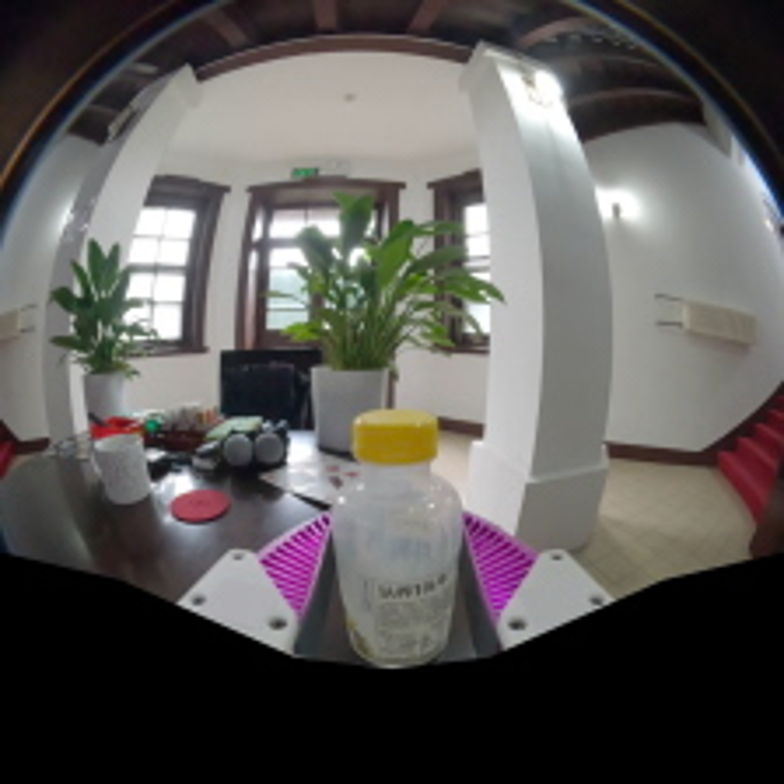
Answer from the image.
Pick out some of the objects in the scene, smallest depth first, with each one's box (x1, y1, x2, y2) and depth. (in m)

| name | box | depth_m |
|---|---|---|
| red round coaster | [172, 490, 228, 522] | 0.326 |
| paper sheet | [259, 452, 360, 504] | 0.467 |
| gray headphones | [220, 420, 290, 469] | 0.473 |
| black office chair | [220, 350, 322, 430] | 1.008 |

